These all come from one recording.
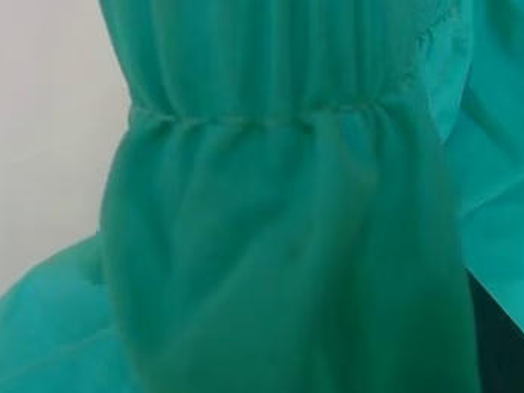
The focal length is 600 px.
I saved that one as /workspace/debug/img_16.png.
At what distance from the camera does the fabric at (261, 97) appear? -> roughly 0.064 m
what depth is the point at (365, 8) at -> roughly 0.064 m
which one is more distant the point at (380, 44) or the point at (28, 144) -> the point at (28, 144)
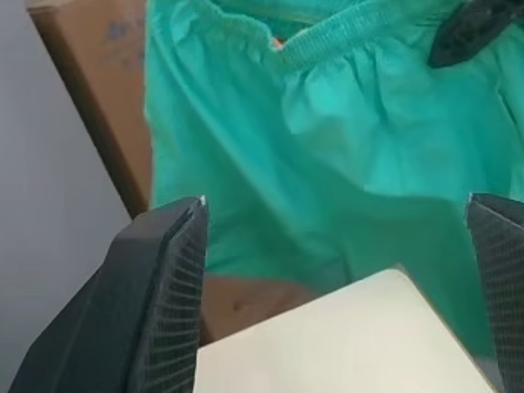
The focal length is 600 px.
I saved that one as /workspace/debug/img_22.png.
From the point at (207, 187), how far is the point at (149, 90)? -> roughly 0.091 m
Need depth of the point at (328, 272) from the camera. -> roughly 0.510 m
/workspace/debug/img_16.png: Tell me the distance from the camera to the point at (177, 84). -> roughly 0.064 m
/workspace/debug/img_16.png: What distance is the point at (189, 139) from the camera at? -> roughly 0.062 m
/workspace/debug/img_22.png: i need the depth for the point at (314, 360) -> roughly 0.382 m
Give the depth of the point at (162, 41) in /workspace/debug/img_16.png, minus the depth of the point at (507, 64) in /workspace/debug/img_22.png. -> -0.288 m
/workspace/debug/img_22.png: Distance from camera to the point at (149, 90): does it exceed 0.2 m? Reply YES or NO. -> YES
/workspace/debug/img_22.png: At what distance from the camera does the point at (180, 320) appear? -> roughly 0.081 m
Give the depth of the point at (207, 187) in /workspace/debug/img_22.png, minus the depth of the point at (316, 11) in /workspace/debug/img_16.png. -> 0.416 m
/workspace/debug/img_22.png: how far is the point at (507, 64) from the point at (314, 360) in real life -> roughly 0.217 m
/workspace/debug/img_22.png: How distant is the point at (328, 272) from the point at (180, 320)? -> roughly 0.436 m
